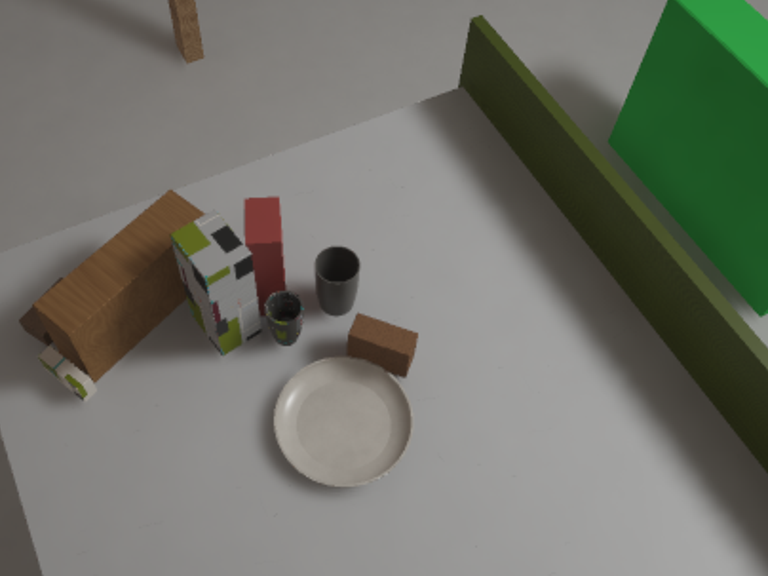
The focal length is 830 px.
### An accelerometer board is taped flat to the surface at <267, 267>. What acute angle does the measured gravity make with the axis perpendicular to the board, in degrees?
About 90°.

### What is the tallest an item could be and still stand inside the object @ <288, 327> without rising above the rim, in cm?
About 7.0 centimetres.

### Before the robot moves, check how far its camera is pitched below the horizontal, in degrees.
About 58°.

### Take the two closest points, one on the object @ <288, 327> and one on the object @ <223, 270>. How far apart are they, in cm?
About 0.9 centimetres.

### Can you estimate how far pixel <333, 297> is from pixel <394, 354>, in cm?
About 11.5 centimetres.

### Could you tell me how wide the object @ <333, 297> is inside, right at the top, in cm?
About 5.7 centimetres.

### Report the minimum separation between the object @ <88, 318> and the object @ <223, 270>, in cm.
About 2.4 centimetres.

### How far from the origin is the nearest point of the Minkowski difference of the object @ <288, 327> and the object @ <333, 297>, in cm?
About 3.3 centimetres.

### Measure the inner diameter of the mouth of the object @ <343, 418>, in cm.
About 17.2 centimetres.

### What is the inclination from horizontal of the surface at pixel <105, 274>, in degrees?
About 0°.

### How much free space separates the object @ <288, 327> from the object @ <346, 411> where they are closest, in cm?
About 4.2 centimetres.

